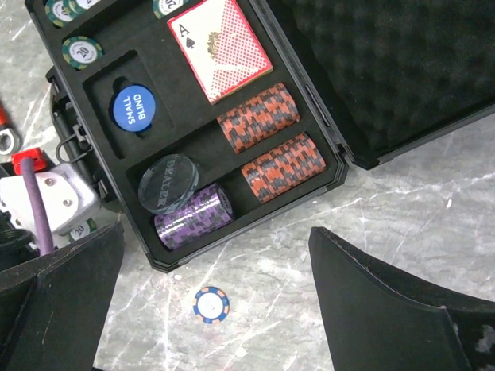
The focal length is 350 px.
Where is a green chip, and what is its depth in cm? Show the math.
Pixel: (82, 51)
Edge pixels: (66, 60), (95, 40)
Apparent size = √((95 - 66)² + (60 - 40)²) = 35 px
Physical size ≈ 3.8 cm
Depth = focal length × physical size / apparent size = 350 × 3.8 / 35 = 38.0 cm
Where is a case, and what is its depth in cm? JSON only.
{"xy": [396, 69], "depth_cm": 26.0}
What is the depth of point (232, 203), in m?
0.337
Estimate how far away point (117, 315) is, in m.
0.402
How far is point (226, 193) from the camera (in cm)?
33.7
